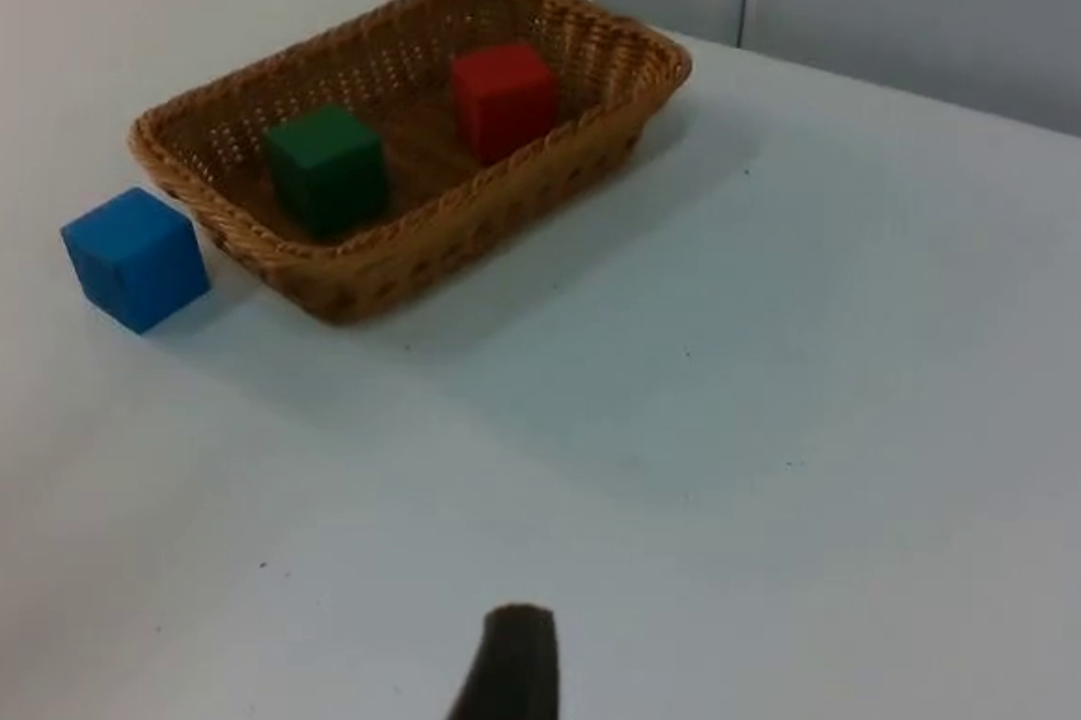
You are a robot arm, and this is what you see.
- How much is the width of the blue cube at <133, 249>?
A. 4.9 cm
B. 3.4 cm
C. 6.9 cm
D. 9.8 cm
- C
- Is the blue cube at <133, 249> farther from the camera than the basket at <381, 66>, or is it the other way around?
A. the basket
B. the blue cube
- A
- What's the range from the camera to the green cube at <323, 155>?
A. 112.4 cm
B. 33.5 cm
C. 61.4 cm
- C
